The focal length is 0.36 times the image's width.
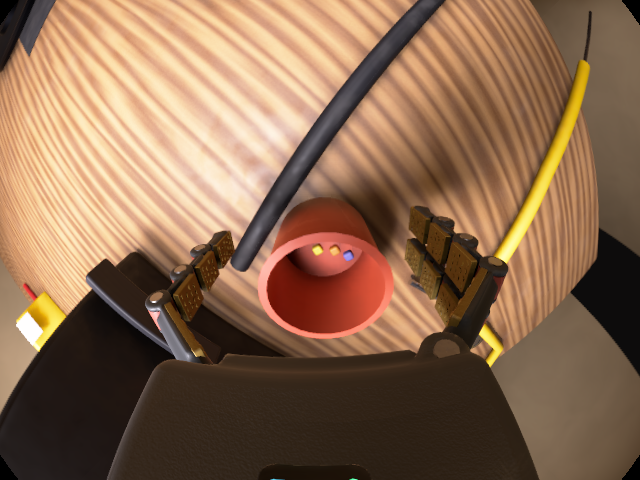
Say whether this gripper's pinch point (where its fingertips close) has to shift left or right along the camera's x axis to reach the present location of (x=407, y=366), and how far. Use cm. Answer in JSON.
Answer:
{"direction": "right", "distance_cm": 2.1}

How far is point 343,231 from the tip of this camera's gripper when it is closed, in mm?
18

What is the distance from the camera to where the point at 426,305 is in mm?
324

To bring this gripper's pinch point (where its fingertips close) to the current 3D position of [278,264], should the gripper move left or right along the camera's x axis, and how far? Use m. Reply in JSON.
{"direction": "left", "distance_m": 0.042}

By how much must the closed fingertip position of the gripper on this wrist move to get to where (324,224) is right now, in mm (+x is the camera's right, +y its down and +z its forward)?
(4, -10, 8)

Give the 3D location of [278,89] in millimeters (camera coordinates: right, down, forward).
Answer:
(-41, -150, 195)

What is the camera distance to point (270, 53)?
176 mm

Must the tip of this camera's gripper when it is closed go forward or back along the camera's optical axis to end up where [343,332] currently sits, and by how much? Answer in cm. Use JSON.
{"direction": "forward", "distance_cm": 3.3}

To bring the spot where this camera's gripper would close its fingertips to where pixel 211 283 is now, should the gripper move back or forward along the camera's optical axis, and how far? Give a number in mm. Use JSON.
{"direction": "back", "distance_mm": 37}

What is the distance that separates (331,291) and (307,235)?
118 millimetres

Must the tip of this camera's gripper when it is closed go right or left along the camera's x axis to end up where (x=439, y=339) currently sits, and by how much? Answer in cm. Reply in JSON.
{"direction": "right", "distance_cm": 3.3}

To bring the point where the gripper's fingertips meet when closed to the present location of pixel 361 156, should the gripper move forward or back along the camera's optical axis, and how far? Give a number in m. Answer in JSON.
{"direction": "forward", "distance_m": 0.059}

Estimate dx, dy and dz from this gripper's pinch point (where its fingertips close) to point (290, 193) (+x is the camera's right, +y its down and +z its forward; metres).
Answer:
(-0.029, -0.044, 0.058)

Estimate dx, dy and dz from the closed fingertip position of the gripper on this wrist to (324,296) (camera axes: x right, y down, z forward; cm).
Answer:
(0.5, 6.4, 8.1)

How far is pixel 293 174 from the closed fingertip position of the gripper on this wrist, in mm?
80

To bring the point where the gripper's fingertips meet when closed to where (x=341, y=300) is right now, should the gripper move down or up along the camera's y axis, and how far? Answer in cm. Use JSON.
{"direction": "down", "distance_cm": 6.6}

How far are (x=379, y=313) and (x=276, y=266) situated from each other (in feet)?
0.35

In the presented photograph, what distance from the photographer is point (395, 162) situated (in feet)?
0.76

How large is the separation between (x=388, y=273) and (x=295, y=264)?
13.2cm

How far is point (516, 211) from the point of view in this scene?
0.25m
